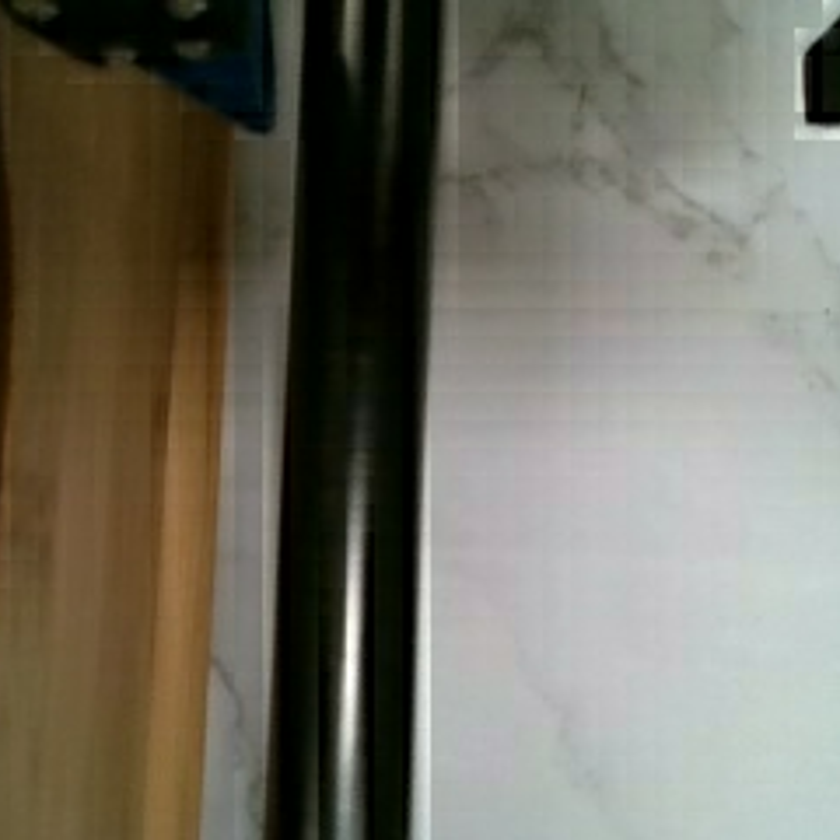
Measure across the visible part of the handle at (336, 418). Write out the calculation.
Real size: about 2.0 cm
Edge pixels: (284, 417), (420, 422)
Apparent size = sqrt((420 - 284)^2 + (422 - 417)^2) = 136 px
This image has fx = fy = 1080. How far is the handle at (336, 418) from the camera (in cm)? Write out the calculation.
Depth = focal length * real size / apparent size = 1080 * 2.0 / 136 = 15.9 cm
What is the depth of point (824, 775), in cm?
22.2
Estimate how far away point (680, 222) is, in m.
0.235
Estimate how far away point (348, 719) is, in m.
0.149
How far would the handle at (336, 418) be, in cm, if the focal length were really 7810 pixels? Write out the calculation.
Depth = focal length * real size / apparent size = 7810 * 2.0 / 136 = 114.9 cm
